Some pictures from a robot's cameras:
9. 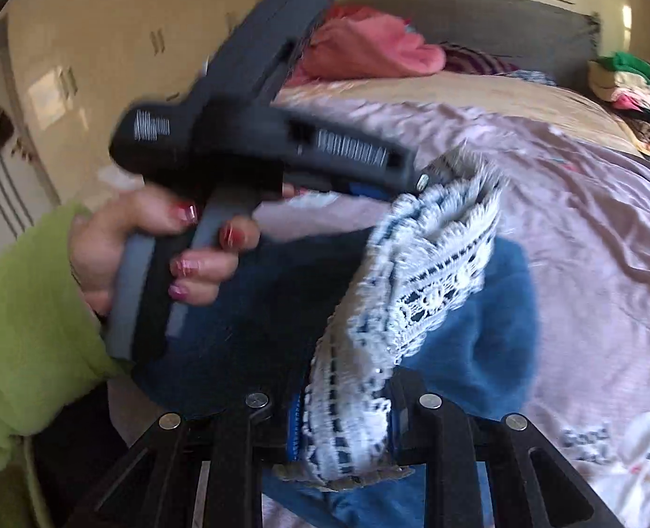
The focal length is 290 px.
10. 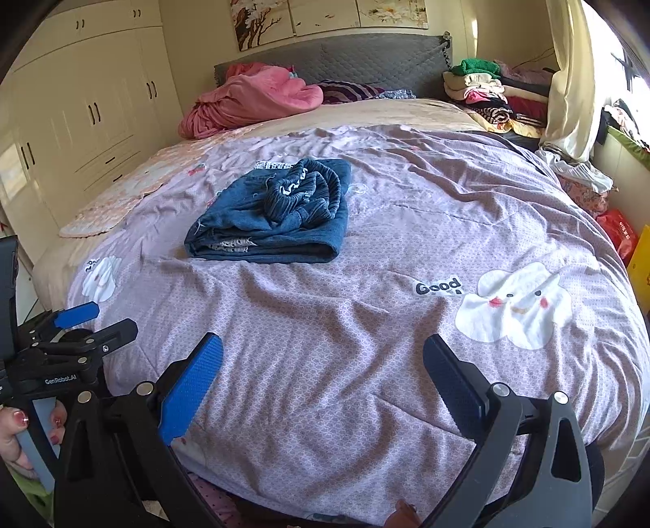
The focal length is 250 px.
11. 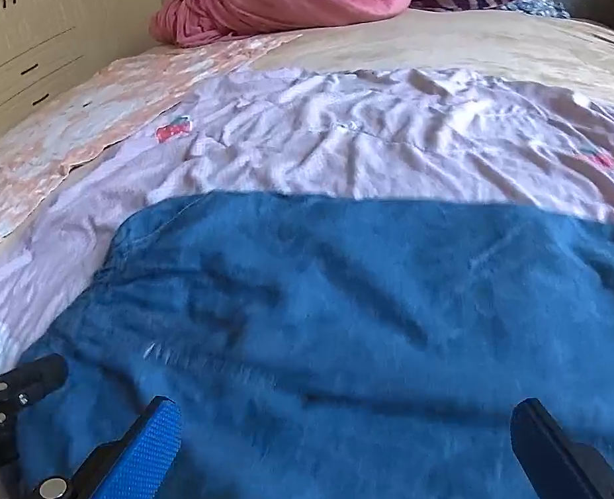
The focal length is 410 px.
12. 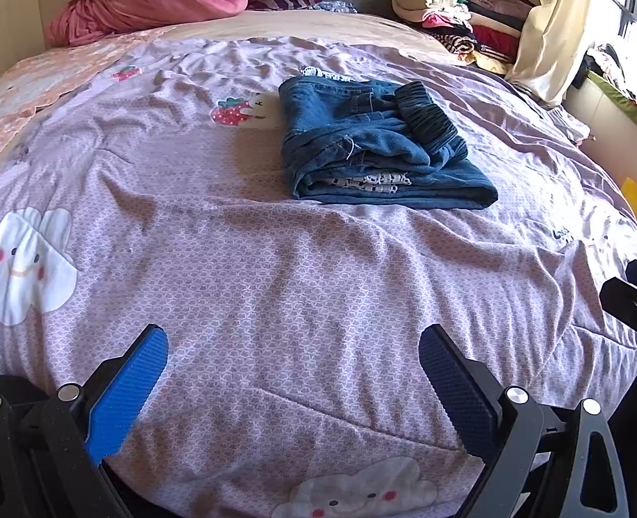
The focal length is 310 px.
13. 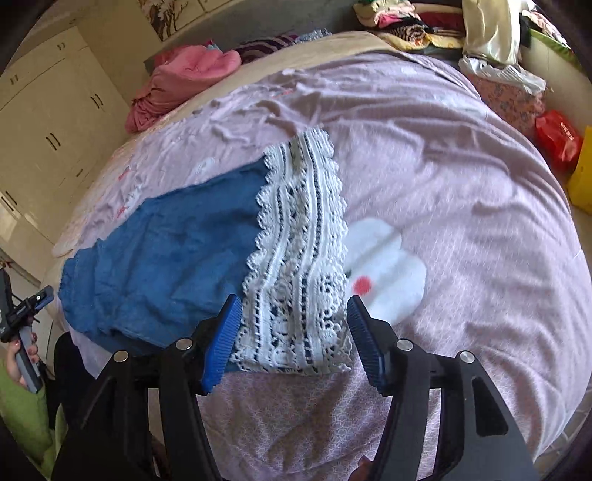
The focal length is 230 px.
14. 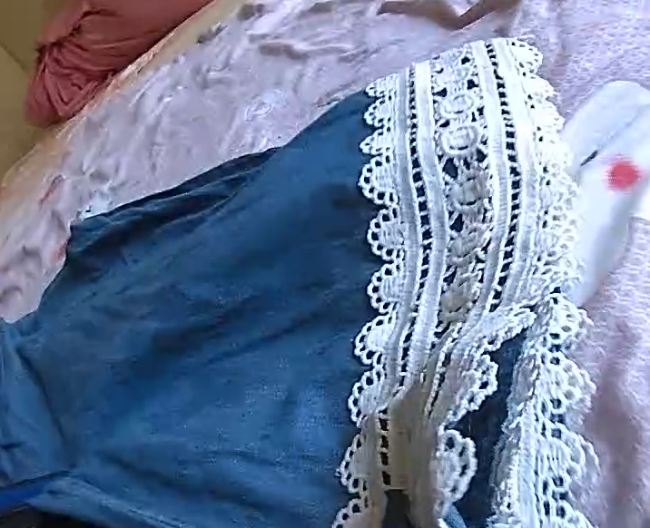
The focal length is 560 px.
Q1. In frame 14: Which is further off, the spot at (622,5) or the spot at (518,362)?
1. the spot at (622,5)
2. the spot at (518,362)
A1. 1.

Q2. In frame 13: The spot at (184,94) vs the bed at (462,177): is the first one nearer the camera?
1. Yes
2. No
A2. 2.

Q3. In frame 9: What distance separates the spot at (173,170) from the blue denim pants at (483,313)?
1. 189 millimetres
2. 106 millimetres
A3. 1.

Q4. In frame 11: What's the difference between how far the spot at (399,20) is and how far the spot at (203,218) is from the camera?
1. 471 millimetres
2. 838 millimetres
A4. 2.

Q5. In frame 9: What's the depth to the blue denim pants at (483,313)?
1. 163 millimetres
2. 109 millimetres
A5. 1.

